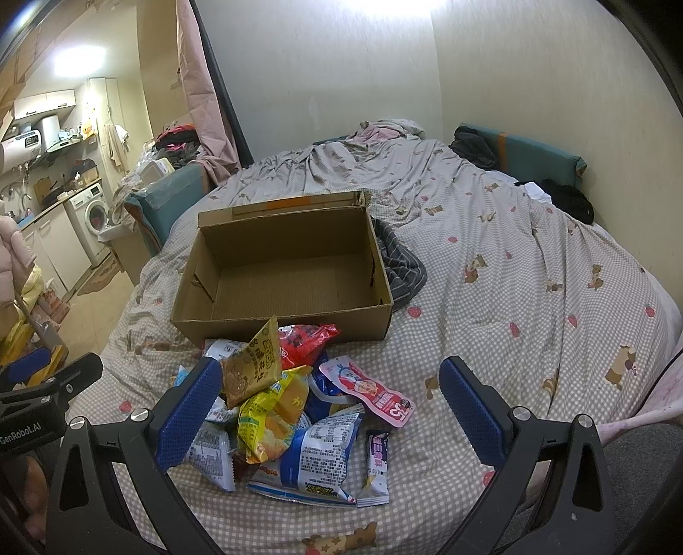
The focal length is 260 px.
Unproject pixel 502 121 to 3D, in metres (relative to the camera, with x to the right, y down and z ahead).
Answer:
(0.919, -0.868, 0.982)

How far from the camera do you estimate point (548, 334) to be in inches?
10.48

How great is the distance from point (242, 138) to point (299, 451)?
4.763 ft

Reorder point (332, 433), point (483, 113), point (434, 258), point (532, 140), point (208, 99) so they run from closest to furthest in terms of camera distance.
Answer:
point (332, 433)
point (434, 258)
point (532, 140)
point (208, 99)
point (483, 113)

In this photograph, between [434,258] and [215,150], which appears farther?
[215,150]

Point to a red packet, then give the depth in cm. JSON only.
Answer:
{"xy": [305, 340], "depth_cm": 27.6}

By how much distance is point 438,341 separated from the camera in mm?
321

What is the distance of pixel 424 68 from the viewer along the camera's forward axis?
1.298 m

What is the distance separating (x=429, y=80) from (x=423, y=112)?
27.4 cm

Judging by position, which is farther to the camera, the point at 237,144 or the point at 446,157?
the point at 237,144

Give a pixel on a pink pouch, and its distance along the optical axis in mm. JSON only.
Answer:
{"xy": [372, 393], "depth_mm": 262}

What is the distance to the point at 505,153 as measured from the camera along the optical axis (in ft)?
3.149

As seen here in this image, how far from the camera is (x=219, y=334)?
31.5 cm

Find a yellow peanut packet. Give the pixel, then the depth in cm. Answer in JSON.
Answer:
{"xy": [252, 367], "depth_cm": 22.7}

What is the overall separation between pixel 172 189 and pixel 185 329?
57.9cm

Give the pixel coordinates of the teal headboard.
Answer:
(542,156)

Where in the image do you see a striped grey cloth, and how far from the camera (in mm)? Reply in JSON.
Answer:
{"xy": [401, 269], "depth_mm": 407}

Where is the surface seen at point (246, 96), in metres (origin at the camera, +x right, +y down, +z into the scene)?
(-0.551, -1.231, 1.343)

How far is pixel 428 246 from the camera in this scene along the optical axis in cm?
49.2

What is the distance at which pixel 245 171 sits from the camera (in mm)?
1176

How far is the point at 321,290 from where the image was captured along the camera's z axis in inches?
16.83

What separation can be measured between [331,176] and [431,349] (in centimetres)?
92.5
